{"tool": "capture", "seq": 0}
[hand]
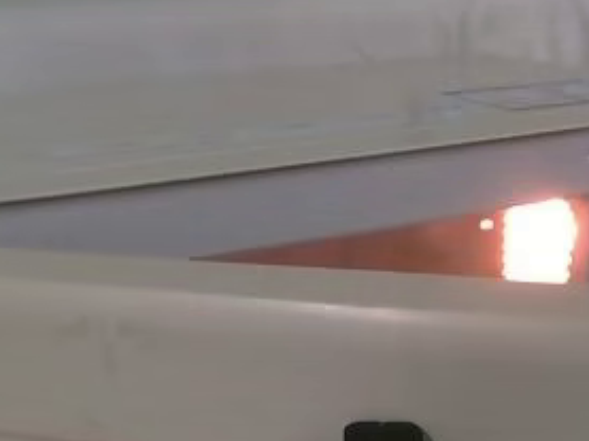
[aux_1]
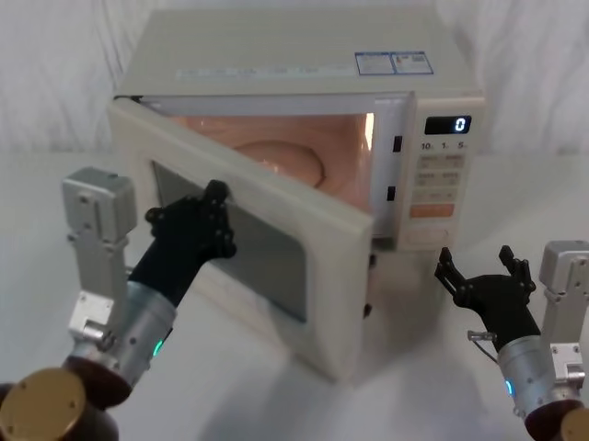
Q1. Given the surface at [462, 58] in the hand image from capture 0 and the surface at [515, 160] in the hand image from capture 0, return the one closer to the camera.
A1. The surface at [515, 160] in the hand image from capture 0.

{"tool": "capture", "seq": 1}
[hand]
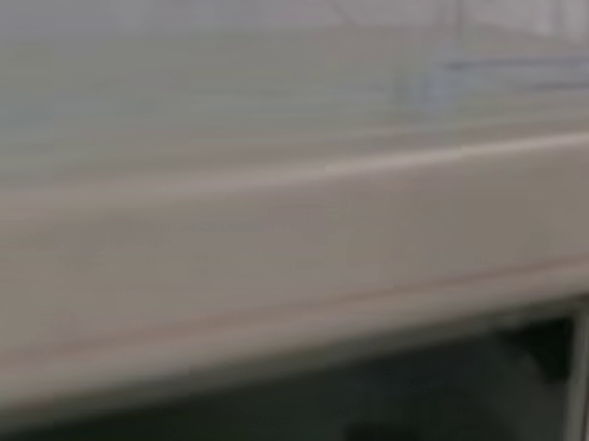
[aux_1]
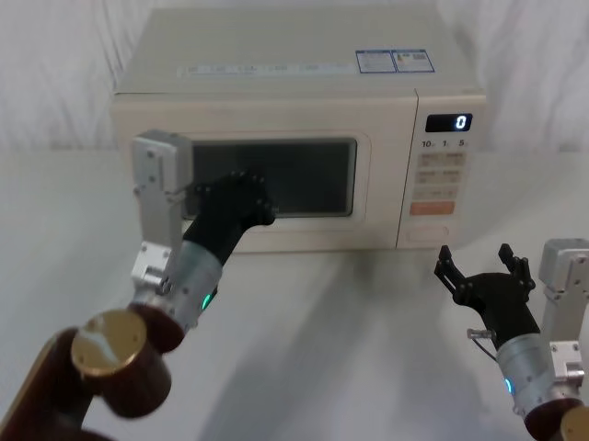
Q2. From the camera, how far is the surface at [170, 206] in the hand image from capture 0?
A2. About 27 centimeters.

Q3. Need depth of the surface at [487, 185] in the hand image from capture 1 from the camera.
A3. About 23 centimeters.

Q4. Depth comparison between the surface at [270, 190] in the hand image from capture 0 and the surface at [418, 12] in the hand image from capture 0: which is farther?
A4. The surface at [418, 12] in the hand image from capture 0.

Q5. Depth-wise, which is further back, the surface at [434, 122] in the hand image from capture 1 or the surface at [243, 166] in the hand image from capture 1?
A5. The surface at [434, 122] in the hand image from capture 1.

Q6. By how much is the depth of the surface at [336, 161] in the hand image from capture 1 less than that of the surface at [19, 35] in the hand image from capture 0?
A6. 36 centimeters.

